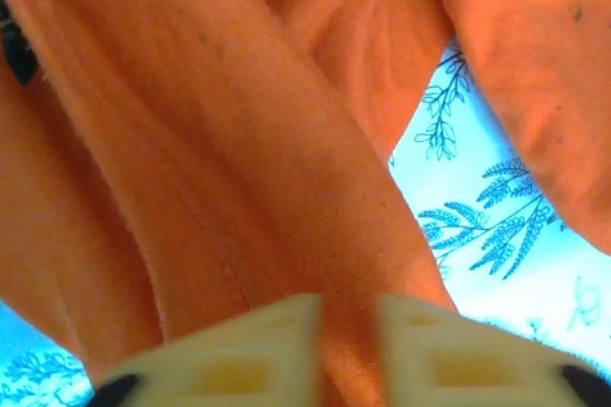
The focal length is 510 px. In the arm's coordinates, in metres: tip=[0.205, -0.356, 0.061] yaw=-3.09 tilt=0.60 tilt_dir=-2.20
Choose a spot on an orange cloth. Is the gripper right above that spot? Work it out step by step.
Orange cloth: pixel (310, 208)
Where the gripper would land: (341, 308)
Error right in the image ≈ -0.004 m
Error up in the image ≈ 0.019 m
Image right, in the arm's axes = (cos(yaw), sin(yaw)) = (cos(-3.09), sin(-3.09)) = (-0.999, -0.052)
Image up, in the arm's axes = (-sin(yaw), cos(yaw)) = (0.052, -0.999)
Move = error right * image right + error up * image up = -0.004 * (-0.999, -0.052) + 0.019 * (0.052, -0.999) = (0.005, -0.019) m
Goal = tip + move = (0.205, -0.356) + (0.005, -0.019) = (0.210, -0.375) m
Length of the move = sqrt(0.005^2 + (-0.019)^2) = 0.01965 m
Lined up (within 0.02 m)? 0.01965 < 0.02, so yes
